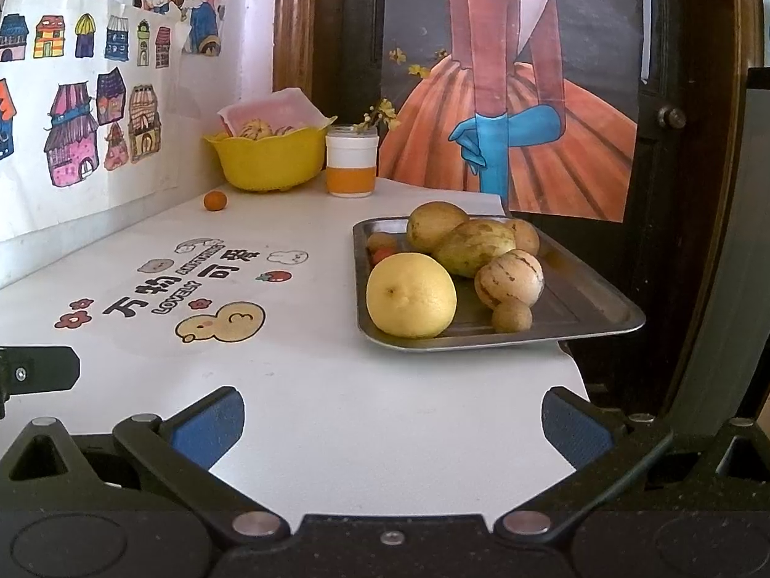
Would a gripper starting at the right edge of the image have less or more risk of hitting the small orange fruit at pixel <214, 201> than one at the left edge?
less

Someone behind the camera has a finger on the small orange fruit at pixel <214, 201>. Should I tell them to slide it left or right to reach the larger tan fruit at pixel <409, 290>?
right

Under the rule 'ignore the larger tan fruit at pixel <409, 290> unless it is the nearer of it and the small orange fruit at pixel <214, 201> to the lens', is the larger tan fruit at pixel <409, 290> ignored?
no

